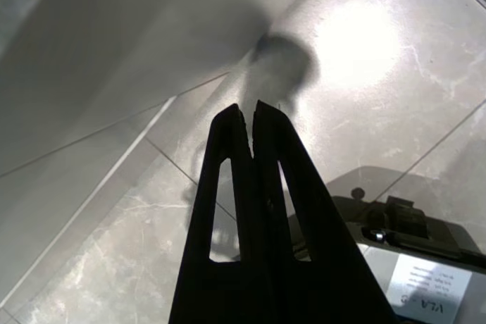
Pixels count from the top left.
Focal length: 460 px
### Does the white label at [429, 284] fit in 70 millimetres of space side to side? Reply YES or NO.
NO

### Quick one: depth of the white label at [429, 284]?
roughly 66.3 centimetres

